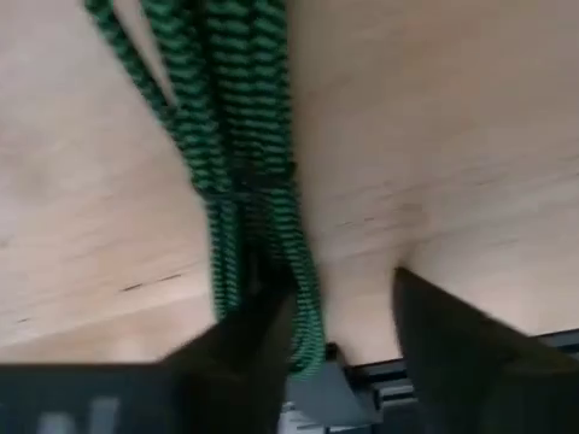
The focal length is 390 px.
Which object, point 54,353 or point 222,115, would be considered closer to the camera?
point 222,115

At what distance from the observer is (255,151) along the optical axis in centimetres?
8.0

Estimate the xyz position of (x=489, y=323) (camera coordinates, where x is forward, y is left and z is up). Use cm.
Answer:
(7.1, -3.7, -2.0)

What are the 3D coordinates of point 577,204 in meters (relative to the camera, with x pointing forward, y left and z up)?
(0.087, -0.067, 0.003)

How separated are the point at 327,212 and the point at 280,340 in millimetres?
33

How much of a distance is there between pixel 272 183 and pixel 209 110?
0.064 ft

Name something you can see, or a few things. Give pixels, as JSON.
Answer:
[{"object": "green cable", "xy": [246, 181]}]

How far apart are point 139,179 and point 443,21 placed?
0.246 ft

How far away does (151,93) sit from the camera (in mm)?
76

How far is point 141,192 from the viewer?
0.10 m

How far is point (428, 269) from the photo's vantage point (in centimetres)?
10.7

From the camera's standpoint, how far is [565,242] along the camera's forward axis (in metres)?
0.10

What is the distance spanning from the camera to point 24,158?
0.10 meters

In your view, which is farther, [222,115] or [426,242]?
[426,242]

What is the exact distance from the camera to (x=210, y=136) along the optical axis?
77 mm

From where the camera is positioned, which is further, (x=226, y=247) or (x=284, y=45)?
(x=226, y=247)

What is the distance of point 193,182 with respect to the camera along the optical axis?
0.09m
